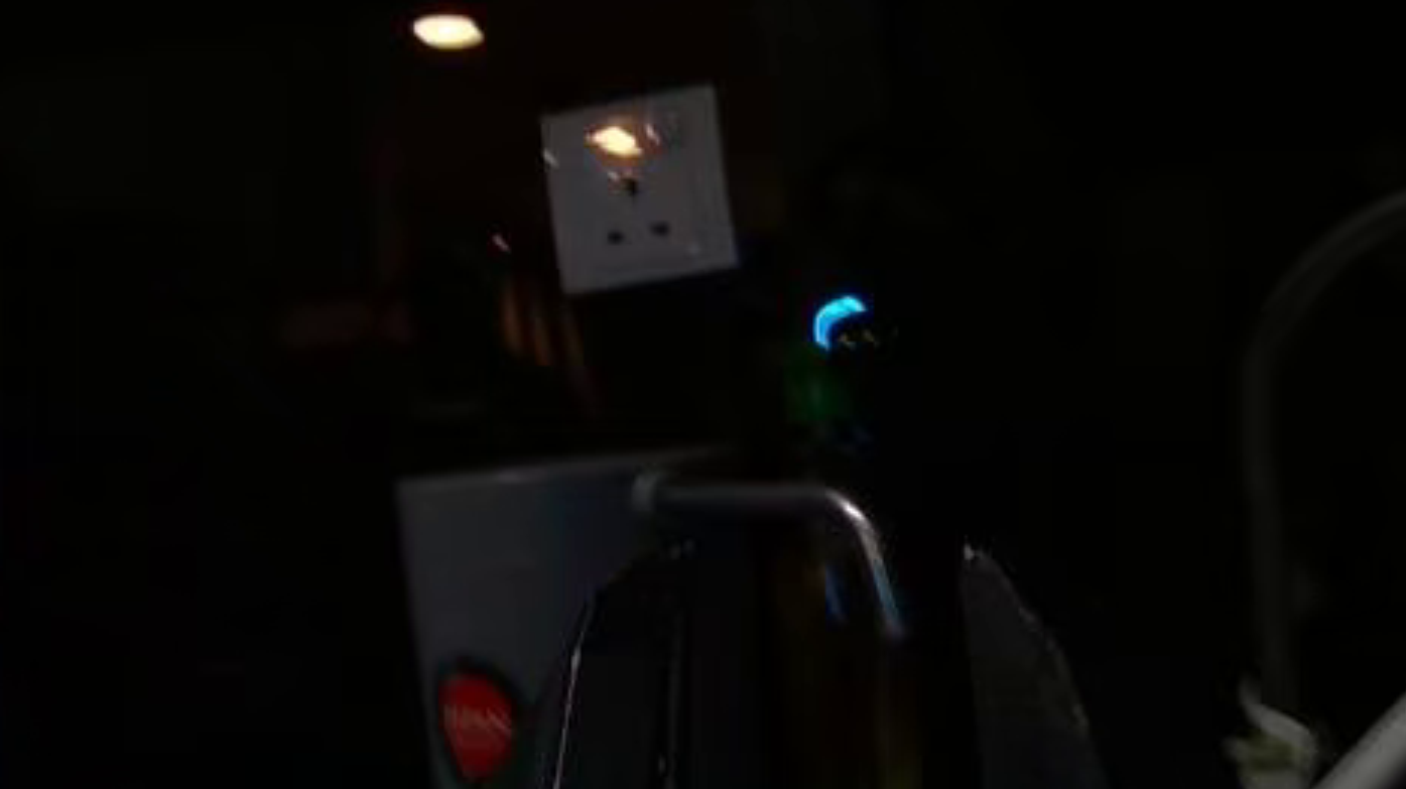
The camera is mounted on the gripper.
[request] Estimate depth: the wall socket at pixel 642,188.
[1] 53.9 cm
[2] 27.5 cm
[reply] 1
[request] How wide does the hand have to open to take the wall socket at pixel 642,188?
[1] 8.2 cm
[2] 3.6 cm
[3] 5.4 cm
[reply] 1
